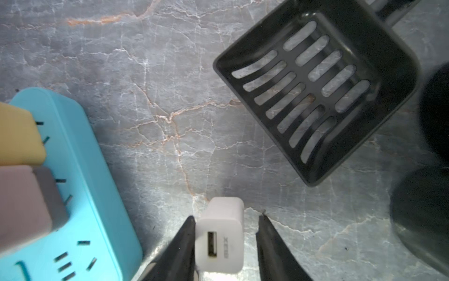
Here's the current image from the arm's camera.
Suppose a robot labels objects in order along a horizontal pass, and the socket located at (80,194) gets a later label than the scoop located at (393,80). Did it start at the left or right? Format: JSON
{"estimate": "right"}

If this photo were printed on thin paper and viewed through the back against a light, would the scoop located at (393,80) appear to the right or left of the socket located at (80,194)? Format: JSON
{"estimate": "left"}

